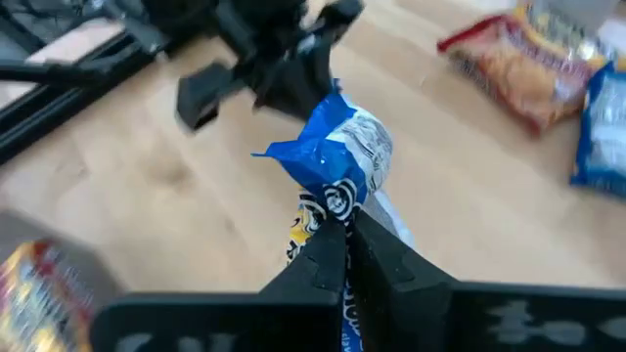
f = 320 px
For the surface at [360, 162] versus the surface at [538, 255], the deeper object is the surface at [538, 255].
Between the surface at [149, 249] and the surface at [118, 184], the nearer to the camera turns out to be the surface at [149, 249].
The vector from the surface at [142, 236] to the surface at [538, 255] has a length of 0.362 m.
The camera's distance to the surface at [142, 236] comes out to 0.327 m.
